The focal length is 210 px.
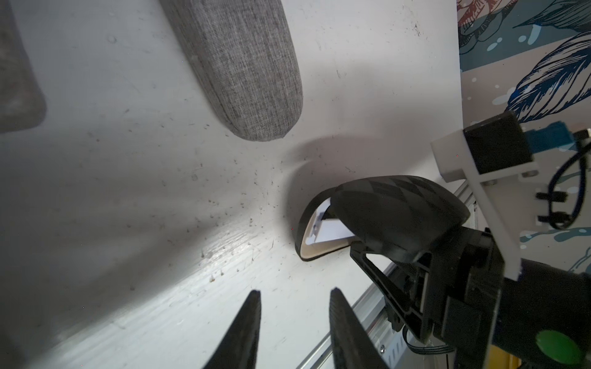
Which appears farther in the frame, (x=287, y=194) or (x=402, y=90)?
(x=402, y=90)

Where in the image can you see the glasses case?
[396,211]

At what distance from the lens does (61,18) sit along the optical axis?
92 millimetres

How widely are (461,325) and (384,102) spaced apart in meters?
0.22

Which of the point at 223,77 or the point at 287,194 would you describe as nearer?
the point at 223,77

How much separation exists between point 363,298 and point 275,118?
8.73 inches

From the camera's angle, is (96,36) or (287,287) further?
(287,287)

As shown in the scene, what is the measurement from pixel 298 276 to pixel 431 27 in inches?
16.01

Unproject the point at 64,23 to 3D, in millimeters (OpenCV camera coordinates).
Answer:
(-104, -66, 93)

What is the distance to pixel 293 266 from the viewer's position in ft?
0.58

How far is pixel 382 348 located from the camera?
254 millimetres

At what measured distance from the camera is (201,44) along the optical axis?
10.2cm

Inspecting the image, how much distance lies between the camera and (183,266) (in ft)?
0.41

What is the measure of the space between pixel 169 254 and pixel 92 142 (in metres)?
0.07

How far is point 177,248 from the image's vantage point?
0.12 m

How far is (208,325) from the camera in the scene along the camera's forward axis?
137 mm

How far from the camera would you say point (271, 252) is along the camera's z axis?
0.16 meters

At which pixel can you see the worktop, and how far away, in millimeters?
(160,191), 118 millimeters

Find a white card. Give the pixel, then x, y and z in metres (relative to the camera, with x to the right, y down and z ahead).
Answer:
(332,231), at (0.036, 0.044, 0.192)

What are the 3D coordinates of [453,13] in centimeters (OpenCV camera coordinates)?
(30.2, -29.6, 39.1)
